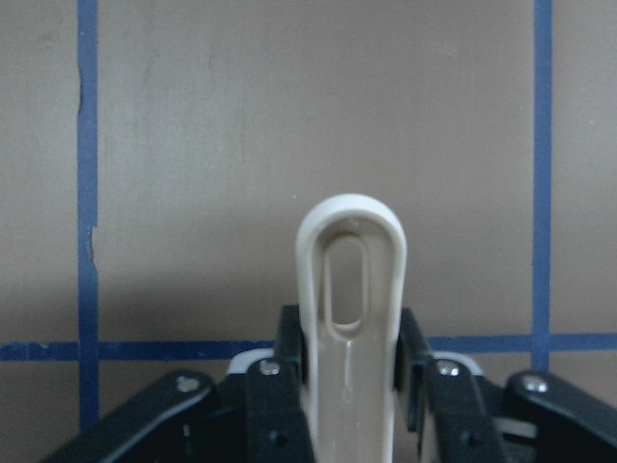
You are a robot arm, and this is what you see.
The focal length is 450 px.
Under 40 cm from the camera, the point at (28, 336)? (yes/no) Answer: Yes.
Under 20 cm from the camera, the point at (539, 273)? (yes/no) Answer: No.
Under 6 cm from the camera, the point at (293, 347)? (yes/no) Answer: No.
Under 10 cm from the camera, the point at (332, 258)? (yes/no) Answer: No.
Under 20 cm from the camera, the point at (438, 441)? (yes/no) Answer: Yes.
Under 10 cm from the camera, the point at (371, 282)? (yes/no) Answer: No.
